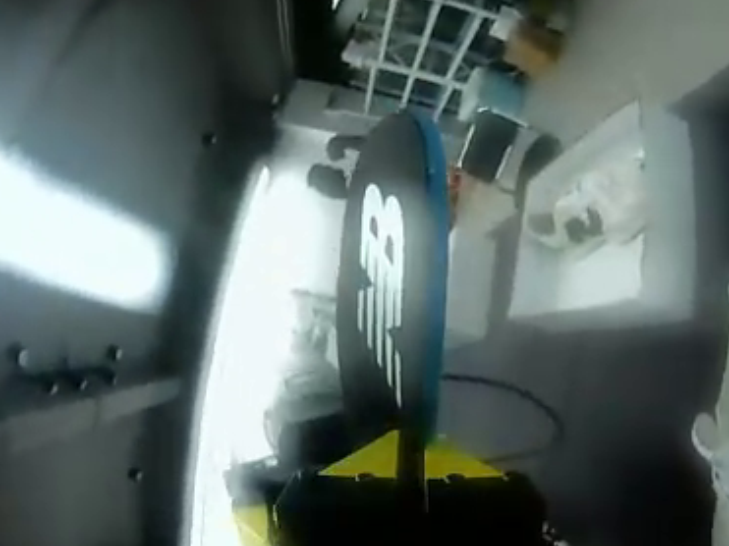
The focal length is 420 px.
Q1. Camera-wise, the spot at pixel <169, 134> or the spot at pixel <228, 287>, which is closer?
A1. The spot at pixel <169, 134>.

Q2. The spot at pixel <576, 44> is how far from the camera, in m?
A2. ~2.39 m.

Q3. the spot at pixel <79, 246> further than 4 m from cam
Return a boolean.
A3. False

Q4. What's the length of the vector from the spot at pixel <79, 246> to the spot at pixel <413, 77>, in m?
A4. ~3.60 m.

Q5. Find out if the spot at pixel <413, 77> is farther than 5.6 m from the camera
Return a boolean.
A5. False

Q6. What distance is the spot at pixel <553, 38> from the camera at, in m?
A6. ~2.64 m.

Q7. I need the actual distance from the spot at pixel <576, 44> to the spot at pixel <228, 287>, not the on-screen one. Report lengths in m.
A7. ~4.15 m.

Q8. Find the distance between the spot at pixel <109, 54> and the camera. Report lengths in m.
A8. ~2.25 m.

